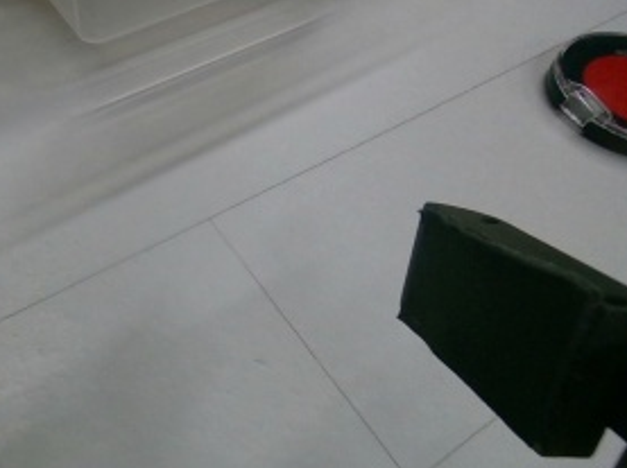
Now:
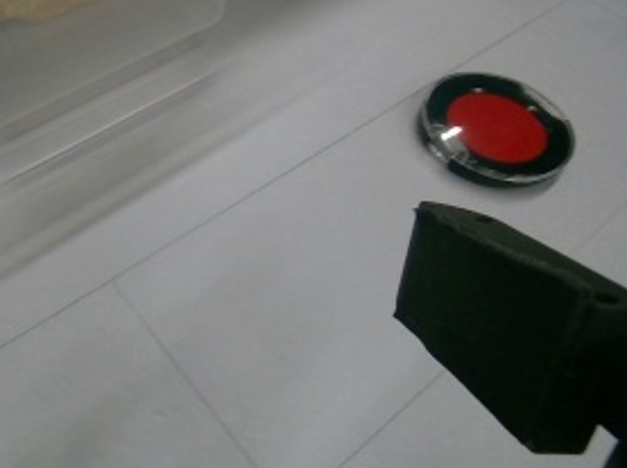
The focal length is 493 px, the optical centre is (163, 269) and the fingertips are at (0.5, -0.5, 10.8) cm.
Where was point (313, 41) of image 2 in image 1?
out of view
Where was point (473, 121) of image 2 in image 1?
[615, 83]
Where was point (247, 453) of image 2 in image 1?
[362, 414]
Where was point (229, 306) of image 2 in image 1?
[339, 256]
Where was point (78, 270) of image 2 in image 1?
[173, 205]
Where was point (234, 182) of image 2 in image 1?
[342, 129]
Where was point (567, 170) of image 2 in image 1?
out of view
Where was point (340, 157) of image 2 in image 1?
[460, 113]
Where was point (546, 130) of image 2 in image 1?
out of view
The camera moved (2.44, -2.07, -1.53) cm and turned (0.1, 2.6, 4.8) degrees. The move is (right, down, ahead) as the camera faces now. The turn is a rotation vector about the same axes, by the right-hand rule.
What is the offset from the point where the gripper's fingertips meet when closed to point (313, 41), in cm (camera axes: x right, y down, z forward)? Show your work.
In image 1: out of view, so can't triangulate
Depth ≈ 24.3 cm
Right of the camera = (x − centre x) × depth ÷ focal length = (313 − 163) × 24.3 ÷ 493 = 7.4 cm
Down from the camera = (y − centre y) × depth ÷ focal length = (41 − 269) × 24.3 ÷ 493 = -11.2 cm
From the fingertips = (right, down, depth) − fingertips = (7.4, -11.2, 24.3) − (0.5, -0.5, 10.8) = (6.9, -10.7, 13.5) cm
Is that point where the fingertips would close? no
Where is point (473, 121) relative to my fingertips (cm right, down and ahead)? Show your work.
In image 1: (615, 83)
Lens distortion: small
With the camera's turn undone = (615, 83) rotated by (-0.1, -2.6, -4.8) degrees = (559, 56)
Shift in x = 559 − 473 = 86 px
Pixels from centre = 559 − 163 = 396 px
Depth = (focal length × move right − pixels from centre × move ahead) ÷ shift = (493 × 2.44 − 396 × (-1.53)) ÷ 86 = (1202.92 − (-605.88)) ÷ 86 = 1808.8 ÷ 86 = 21.0 cm
Right of the camera ≈ 13.4 cm
Down from the camera ≈ -6.4 cm
From the fingertips = (right, down, depth) − fingertips = (13.4, -6.4, 21.0) − (0.5, -0.5, 10.8) = (12.9, -5.9, 10.2) cm
Is that point where the fingertips would close? no
